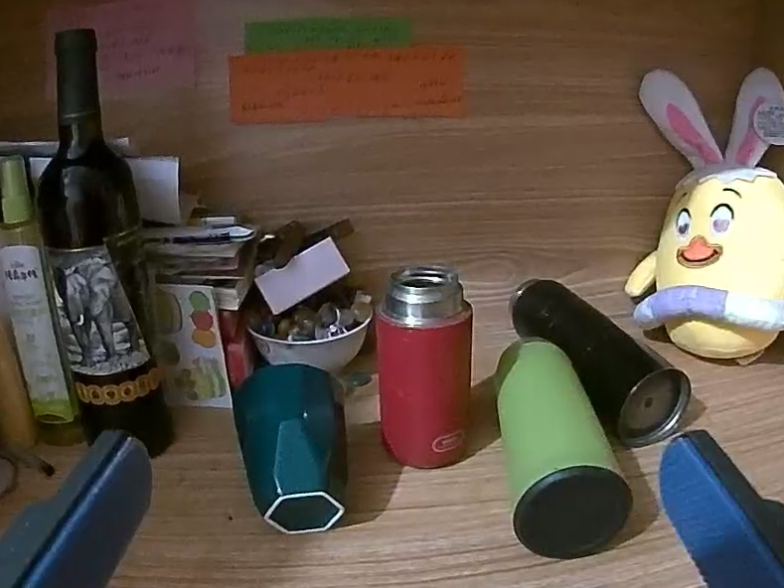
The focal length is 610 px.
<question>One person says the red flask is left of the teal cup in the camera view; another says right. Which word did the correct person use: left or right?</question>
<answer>Right</answer>
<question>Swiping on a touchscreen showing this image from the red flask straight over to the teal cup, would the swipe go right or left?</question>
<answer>Left</answer>
